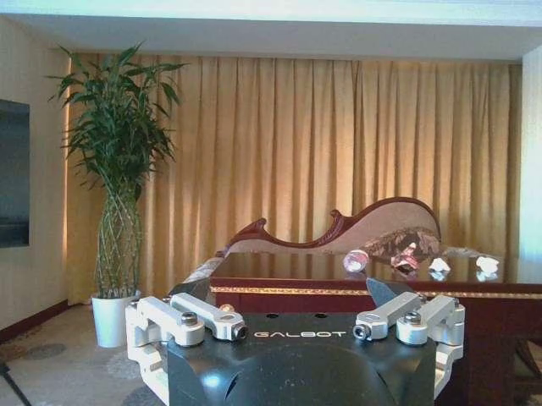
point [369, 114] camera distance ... 3.09 metres
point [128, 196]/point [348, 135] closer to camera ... Point [128, 196]
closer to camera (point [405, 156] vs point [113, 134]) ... Point [113, 134]
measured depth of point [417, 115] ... 3.12 metres
